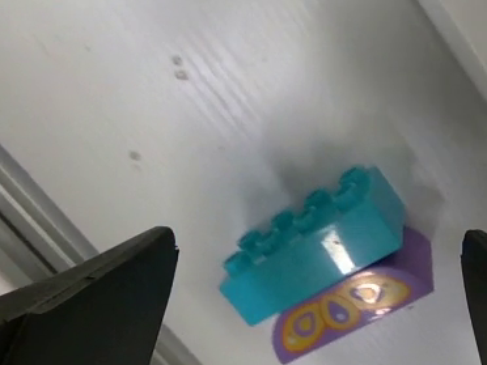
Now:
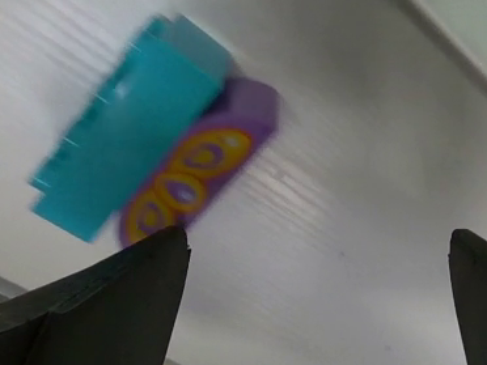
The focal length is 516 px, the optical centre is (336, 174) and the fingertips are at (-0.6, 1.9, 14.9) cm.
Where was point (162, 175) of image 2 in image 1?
[328, 296]
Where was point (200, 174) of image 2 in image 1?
[359, 305]
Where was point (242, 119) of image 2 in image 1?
[409, 276]
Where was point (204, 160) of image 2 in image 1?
[365, 295]
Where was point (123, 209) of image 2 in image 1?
[286, 311]
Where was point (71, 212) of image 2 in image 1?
[247, 299]
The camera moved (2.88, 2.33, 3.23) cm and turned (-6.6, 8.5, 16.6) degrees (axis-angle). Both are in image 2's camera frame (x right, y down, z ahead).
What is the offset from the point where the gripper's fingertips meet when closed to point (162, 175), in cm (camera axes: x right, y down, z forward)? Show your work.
Same point in image 1: (328, 296)
Lens distortion: small
With the camera's turn undone = (328, 296) rotated by (6.6, -8.5, -16.6) degrees = (279, 244)
Parallax in x = 279 - 162 = 117 px
Pixels from centre = 279 - 336 = -57 px
Depth = (focal length × move right - pixels from centre × move ahead) / parallax = (516 × 2.88 - (-57) × 3.23) / 117 = (1486.08 - (-184.11)) / 117 = 1670.19 / 117 = 14.3 cm
Right of the camera = (x - centre x) × depth / focal length = (162 - 336) × 14.3 / 516 = -4.8 cm
Down from the camera = (y - centre y) × depth / focal length = (175 - 174) × 14.3 / 516 = 0.0 cm
Offset = (right, down, depth) - fingertips = (-4.8, 0.0, 14.3) - (-0.6, 1.9, 14.9) = (-4.2, -1.9, -0.6) cm
Would closing now pinch that exact spot? maybe
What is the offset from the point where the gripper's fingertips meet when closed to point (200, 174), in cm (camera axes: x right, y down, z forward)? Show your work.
Same point in image 1: (359, 305)
Lens distortion: small
With the camera's turn undone = (359, 305) rotated by (6.6, -8.5, -16.6) degrees = (311, 243)
Parallax in x = 311 - 200 = 111 px
Pixels from centre = 311 - 336 = -25 px
Depth = (focal length × move right - pixels from centre × move ahead) / parallax = (516 × 2.88 - (-25) × 3.23) / 111 = (1486.08 - (-80.75)) / 111 = 1566.83 / 111 = 14.1 cm
Right of the camera = (x - centre x) × depth / focal length = (200 - 336) × 14.1 / 516 = -3.7 cm
Down from the camera = (y - centre y) × depth / focal length = (174 - 174) × 14.1 / 516 = 0.0 cm
Offset = (right, down, depth) - fingertips = (-3.7, 0.0, 14.1) - (-0.6, 1.9, 14.9) = (-3.1, -1.9, -0.8) cm
Would closing now pinch that exact spot? no
